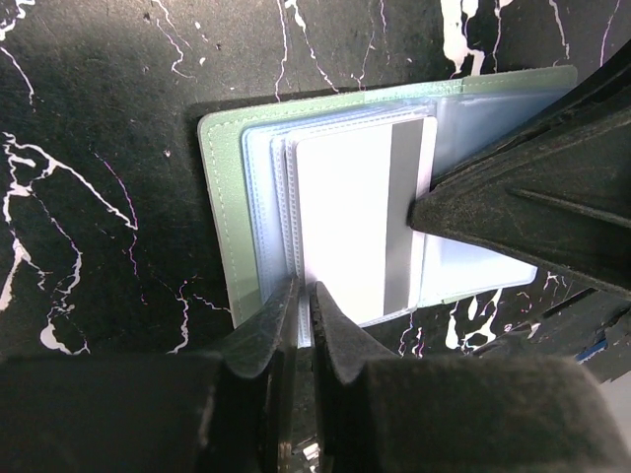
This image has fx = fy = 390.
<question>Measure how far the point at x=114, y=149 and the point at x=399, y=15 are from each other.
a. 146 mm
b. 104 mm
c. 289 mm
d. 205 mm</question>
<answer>b</answer>
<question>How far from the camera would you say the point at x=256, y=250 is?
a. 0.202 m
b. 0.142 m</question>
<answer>b</answer>
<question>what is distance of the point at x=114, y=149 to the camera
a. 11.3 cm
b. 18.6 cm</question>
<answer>a</answer>
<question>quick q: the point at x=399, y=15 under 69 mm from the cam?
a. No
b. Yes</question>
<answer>a</answer>
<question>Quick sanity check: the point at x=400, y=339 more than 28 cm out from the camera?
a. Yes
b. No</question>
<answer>b</answer>
